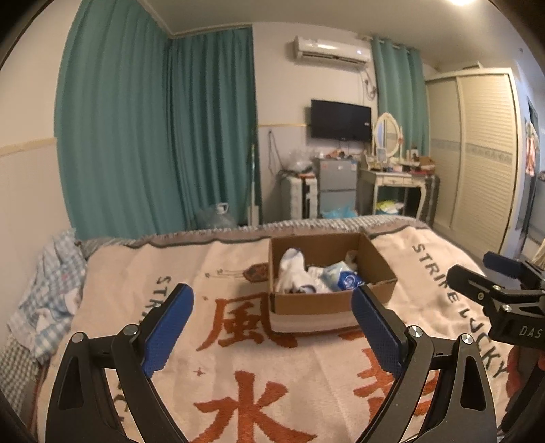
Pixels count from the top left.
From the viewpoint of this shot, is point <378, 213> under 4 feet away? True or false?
False.
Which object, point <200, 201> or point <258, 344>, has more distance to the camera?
Point <200, 201>.
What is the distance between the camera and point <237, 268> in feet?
2 feet.
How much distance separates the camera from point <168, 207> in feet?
6 feet.
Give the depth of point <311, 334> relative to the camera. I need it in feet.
1 foot.
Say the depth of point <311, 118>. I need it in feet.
6 feet.
